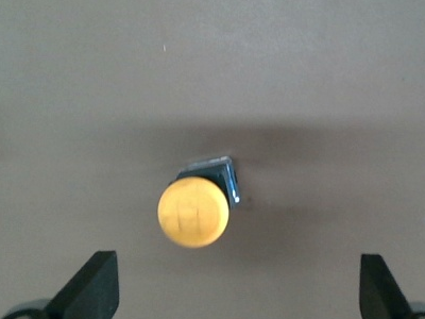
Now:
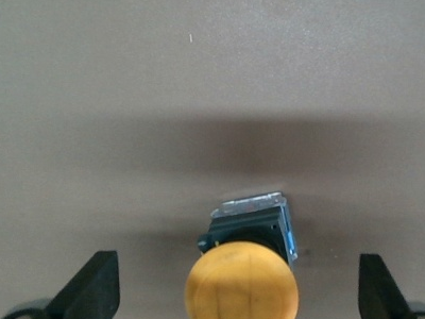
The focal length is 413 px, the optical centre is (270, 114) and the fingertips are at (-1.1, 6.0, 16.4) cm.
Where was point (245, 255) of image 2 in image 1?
[194, 184]
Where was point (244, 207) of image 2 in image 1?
[202, 165]
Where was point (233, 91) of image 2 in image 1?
[195, 86]
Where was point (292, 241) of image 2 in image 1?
[235, 189]
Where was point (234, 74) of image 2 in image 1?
[195, 74]
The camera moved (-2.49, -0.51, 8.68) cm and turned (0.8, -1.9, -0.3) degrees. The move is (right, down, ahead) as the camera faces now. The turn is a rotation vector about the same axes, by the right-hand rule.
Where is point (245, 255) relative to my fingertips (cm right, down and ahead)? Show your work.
Same point in image 1: (194, 184)
Lens distortion: small
Without the rotation = (194, 184) rotated by (-0.8, 1.9, 0.3) degrees = (208, 189)
Disparity in y = 189 - 255 = -66 px
Pixels from centre = 189 - 114 = 75 px
Depth = (focal length * move down - pixels from centre * move ahead) / disparity = (413 * (-0.51) - 75 * 8.68) / (-66) = (-210.63 - 651) / (-66) = -861.63 / (-66) = 13.1 cm
Right of the camera = (x - centre x) * depth / focal length = (245 - 270) * 13.1 / 413 = -0.8 cm
Down from the camera = (y - centre y) * depth / focal length = (255 - 114) * 13.1 / 413 = 4.5 cm
Offset = (right, down, depth) - fingertips = (-0.8, 4.5, 13.1) - (-1.1, 6.0, 16.4) = (0.3, -1.5, -3.3) cm
If I closed now, would that point be between the fingertips? no
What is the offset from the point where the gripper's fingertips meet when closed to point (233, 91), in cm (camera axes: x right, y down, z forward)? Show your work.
Same point in image 1: (195, 86)
Lens distortion: small
Without the rotation = (195, 86) rotated by (-0.8, 1.9, 0.3) degrees = (209, 92)
Disparity in x = 209 - 233 = -24 px
Pixels from centre = 209 - 270 = -61 px
Depth = (focal length * move right - pixels from centre * move ahead) / disparity = (413 * (-2.49) - (-61) * 8.68) / (-24) = (-1028.37 - (-529.48)) / (-24) = -498.89 / (-24) = 20.8 cm
Right of the camera = (x - centre x) * depth / focal length = (233 - 270) * 20.8 / 413 = -1.9 cm
Down from the camera = (y - centre y) * depth / focal length = (91 - 114) * 20.8 / 413 = -1.2 cm
Offset = (right, down, depth) - fingertips = (-1.9, -1.2, 20.8) - (-1.1, 6.0, 16.4) = (-0.8, -7.2, 4.4) cm
If I closed now, would that point be between the fingertips? no
